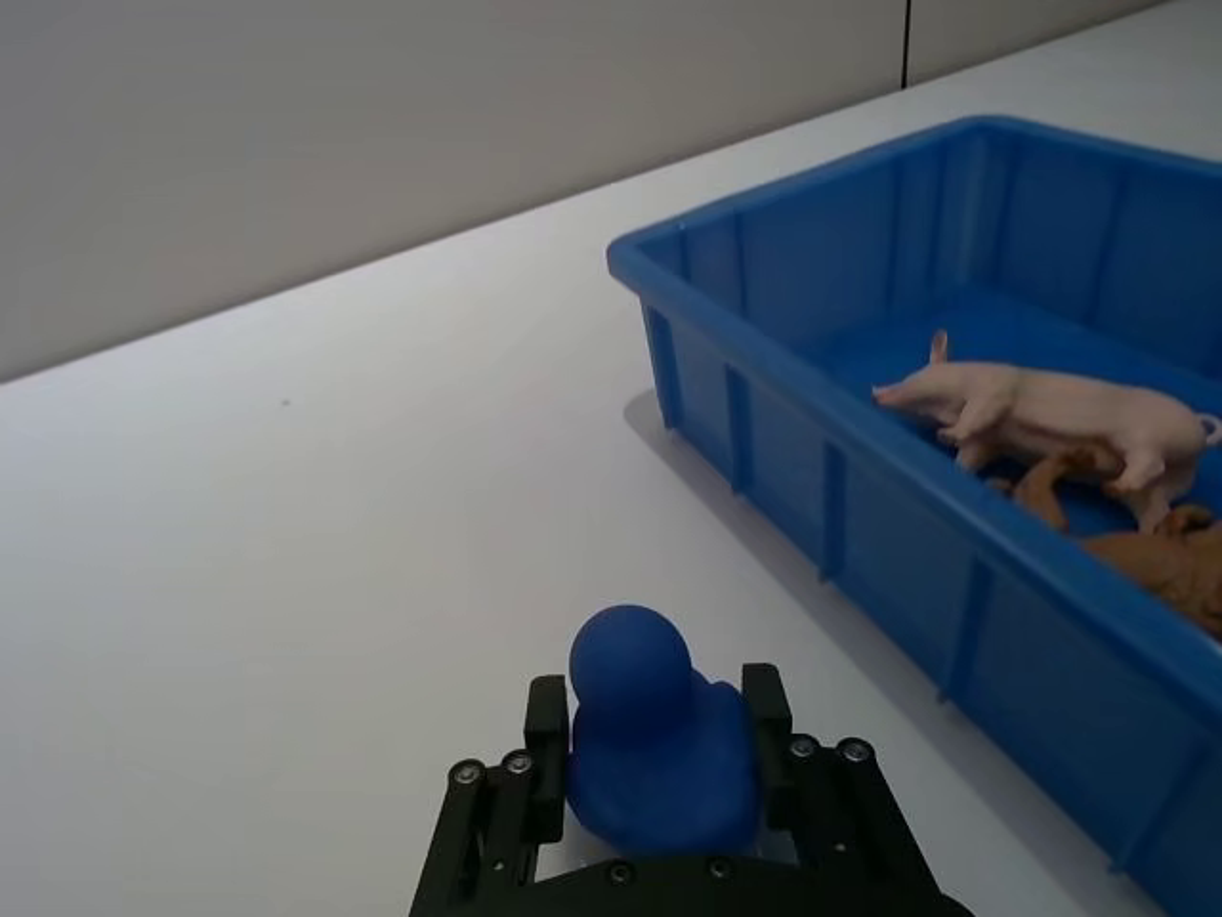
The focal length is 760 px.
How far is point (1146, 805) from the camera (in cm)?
13.5
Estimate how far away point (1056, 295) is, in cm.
29.1
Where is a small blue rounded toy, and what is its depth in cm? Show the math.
Pixel: (650, 734)
Opposite edges: (571, 729), (753, 729)
Size in pixels = 753 - 571 = 182 px
True size ≈ 3.9 cm
Depth = focal length * true size / size in pixels = 760 * 3.9 / 182 = 16.3 cm
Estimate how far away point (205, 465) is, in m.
0.295
